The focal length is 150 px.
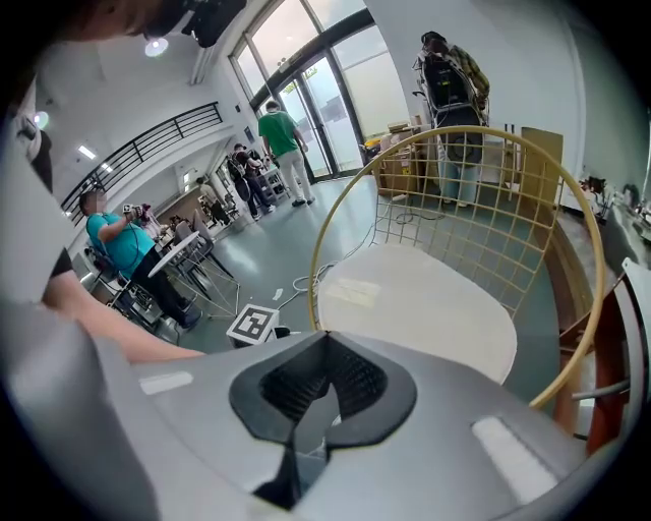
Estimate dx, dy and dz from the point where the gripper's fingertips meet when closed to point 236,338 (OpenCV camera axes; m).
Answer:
(-0.109, 0.049, 0.058)

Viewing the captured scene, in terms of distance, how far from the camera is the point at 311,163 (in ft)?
10.390

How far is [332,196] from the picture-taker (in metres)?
2.296

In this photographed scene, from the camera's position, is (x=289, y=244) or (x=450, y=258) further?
(x=289, y=244)

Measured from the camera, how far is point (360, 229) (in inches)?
53.30

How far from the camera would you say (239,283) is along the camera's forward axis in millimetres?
1377

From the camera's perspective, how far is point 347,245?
4.069 ft

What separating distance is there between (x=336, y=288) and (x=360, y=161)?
2919 millimetres

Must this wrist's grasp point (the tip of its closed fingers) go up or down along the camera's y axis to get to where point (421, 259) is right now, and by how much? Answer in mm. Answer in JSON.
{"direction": "up", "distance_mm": 48}

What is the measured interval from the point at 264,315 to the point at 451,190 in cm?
166.9

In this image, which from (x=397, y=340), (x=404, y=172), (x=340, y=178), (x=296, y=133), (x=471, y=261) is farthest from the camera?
(x=340, y=178)

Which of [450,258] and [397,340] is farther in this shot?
[450,258]

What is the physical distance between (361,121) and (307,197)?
1.586 m

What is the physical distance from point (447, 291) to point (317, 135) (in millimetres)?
3414

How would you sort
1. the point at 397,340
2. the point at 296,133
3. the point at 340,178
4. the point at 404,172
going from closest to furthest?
the point at 397,340, the point at 404,172, the point at 296,133, the point at 340,178

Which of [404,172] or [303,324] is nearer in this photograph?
[303,324]

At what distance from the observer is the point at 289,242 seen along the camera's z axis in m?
1.628

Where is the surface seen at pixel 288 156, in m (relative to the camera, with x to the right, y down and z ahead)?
(-0.561, -1.443, 1.915)

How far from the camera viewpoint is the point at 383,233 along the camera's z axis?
1.207m

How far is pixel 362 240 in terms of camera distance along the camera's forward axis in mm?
1224

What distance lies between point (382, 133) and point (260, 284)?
272.5 centimetres

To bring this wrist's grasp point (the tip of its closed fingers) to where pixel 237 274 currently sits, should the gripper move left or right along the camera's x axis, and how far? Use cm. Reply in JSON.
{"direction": "left", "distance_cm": 97.7}

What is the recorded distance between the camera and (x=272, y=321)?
0.186 metres

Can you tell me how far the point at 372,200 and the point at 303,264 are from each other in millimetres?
1121

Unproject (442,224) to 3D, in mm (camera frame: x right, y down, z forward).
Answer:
(918, -268, 1049)

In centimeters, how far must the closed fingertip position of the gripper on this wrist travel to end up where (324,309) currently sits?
21.2

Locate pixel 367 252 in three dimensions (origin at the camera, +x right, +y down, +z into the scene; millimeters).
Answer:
(105, -14, 399)
